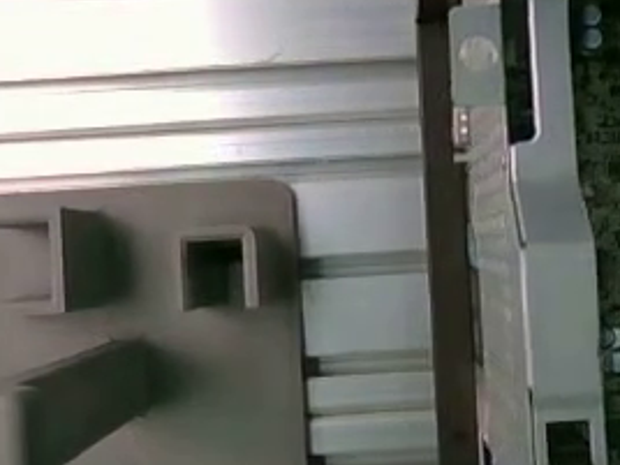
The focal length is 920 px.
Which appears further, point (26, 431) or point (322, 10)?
point (322, 10)

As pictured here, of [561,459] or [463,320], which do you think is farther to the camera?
[463,320]

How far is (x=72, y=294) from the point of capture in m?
0.347

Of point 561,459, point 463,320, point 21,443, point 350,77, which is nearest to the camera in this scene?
point 561,459

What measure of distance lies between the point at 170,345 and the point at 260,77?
0.376ft

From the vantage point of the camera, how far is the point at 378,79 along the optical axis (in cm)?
37.5

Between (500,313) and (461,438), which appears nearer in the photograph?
(500,313)

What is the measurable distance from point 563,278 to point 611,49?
0.177 metres

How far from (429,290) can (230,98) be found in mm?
113

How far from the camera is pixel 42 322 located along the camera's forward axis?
38.0cm

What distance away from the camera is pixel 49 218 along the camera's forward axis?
0.342 metres

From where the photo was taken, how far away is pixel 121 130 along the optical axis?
1.263ft

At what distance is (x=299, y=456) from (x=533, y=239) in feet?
0.652

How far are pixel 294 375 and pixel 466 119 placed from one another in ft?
0.404

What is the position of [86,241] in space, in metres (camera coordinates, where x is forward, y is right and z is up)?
(0.363, -0.084, -0.003)

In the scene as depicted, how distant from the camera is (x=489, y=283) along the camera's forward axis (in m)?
0.282

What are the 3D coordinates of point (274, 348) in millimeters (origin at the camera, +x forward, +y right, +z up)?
(374, -14, -46)

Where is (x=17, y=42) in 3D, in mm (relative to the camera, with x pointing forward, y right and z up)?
(389, -119, 78)

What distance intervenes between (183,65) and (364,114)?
77 mm

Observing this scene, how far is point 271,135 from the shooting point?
379 millimetres

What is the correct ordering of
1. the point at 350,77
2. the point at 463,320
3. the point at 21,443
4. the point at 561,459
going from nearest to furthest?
the point at 561,459
the point at 21,443
the point at 463,320
the point at 350,77

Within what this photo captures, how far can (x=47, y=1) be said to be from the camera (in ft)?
1.273

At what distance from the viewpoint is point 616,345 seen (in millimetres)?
339
